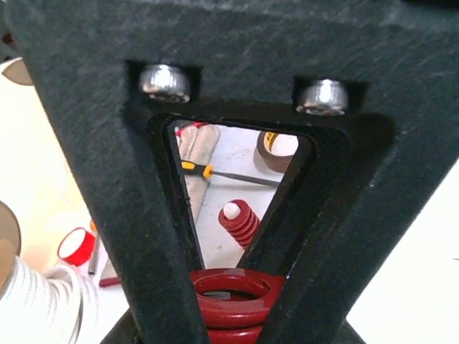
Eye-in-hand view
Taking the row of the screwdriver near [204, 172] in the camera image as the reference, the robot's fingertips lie below it.
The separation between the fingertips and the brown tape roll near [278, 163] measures 34.2 cm.
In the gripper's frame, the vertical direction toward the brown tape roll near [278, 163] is down.
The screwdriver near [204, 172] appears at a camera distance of 47.2 cm.
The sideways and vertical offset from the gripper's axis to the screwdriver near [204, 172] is 4.1 cm to the left and 12.6 cm down.
